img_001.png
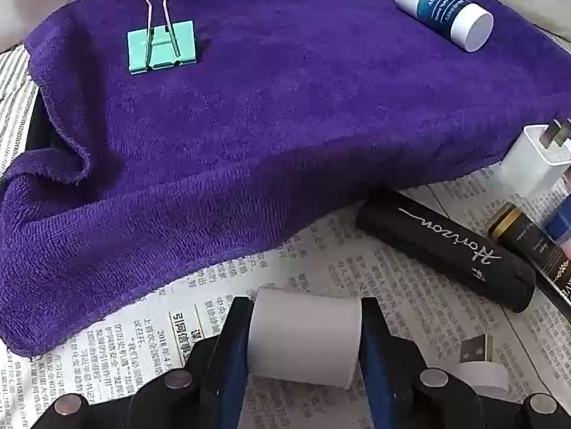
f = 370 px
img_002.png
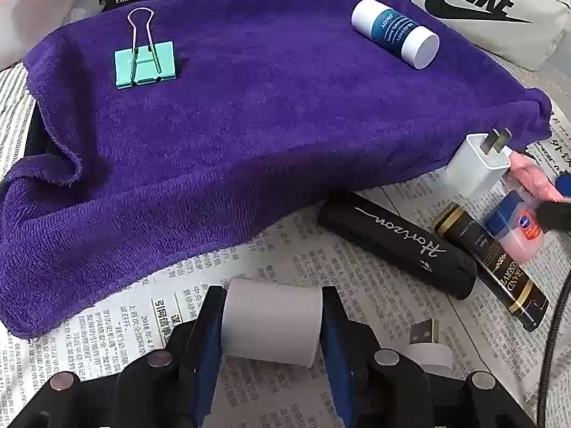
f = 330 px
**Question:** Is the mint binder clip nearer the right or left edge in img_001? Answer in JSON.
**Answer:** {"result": "left"}

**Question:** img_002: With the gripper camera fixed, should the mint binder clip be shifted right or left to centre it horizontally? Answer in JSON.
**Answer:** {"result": "right"}

